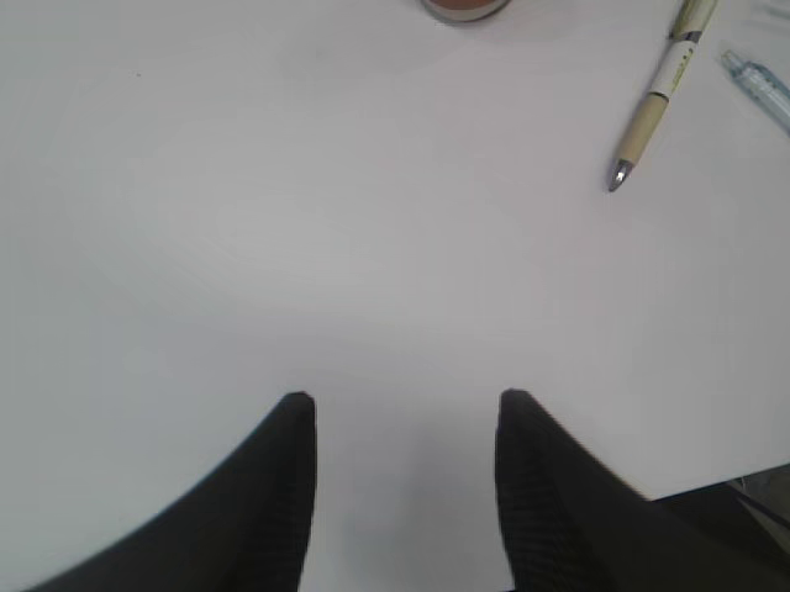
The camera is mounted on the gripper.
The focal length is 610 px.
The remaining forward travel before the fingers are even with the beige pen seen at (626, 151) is 214 mm.
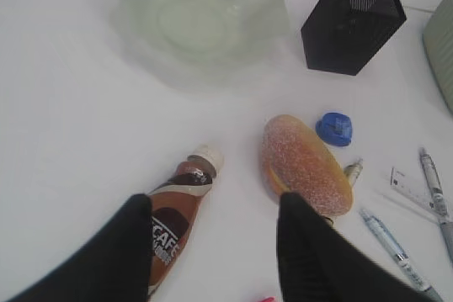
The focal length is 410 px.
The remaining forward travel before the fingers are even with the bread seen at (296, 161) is 245 mm.
